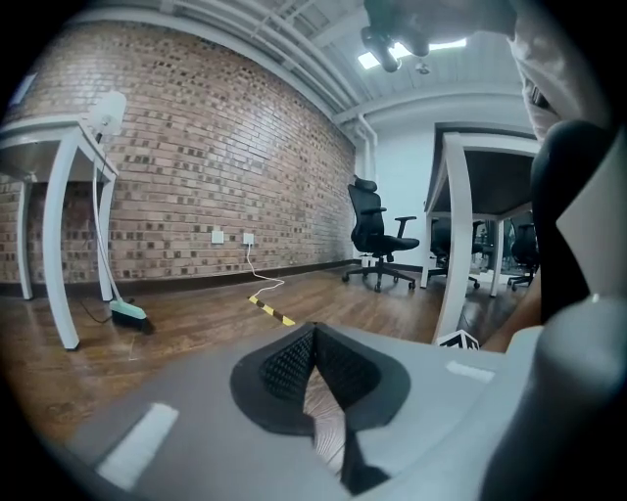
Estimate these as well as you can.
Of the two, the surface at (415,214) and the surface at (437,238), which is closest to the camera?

the surface at (437,238)

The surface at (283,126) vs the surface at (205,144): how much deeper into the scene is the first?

About 0.50 metres further away.

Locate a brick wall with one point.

(195,176)

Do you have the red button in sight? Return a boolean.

false

